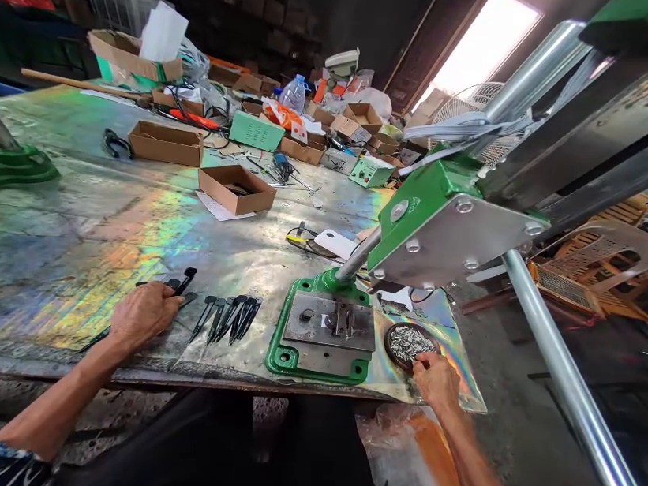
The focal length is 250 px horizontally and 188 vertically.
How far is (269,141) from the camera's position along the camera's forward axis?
89.8 centimetres

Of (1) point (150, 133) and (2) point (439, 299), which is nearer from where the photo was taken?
(2) point (439, 299)

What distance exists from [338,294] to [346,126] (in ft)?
3.56

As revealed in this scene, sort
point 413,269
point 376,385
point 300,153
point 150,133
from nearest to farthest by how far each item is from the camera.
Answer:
point 413,269 → point 376,385 → point 150,133 → point 300,153

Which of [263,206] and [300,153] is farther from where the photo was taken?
[300,153]

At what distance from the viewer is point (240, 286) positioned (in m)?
0.46

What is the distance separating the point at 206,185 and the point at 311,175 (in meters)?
0.39

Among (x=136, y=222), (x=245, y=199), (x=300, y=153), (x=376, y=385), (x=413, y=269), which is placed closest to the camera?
(x=413, y=269)

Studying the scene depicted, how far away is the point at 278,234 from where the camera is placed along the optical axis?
600 mm

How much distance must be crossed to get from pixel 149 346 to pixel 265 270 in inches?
9.39

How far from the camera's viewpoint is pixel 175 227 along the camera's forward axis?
1.694 feet

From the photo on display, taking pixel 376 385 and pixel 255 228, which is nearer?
pixel 376 385

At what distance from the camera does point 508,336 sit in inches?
57.45

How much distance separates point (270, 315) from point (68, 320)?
0.889ft

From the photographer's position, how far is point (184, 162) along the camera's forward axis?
27.84 inches

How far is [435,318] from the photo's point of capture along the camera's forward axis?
55.1 cm

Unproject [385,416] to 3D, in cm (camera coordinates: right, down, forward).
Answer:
(15.3, 57.8, 57.2)

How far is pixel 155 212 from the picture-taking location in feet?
1.76

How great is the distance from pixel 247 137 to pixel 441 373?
994mm

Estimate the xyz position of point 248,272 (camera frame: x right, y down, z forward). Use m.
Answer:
(-0.148, 0.077, 0.487)

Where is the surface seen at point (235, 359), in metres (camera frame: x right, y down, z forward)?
(-0.133, 0.232, 0.355)

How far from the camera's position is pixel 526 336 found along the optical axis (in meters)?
1.42

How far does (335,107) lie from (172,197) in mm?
1027
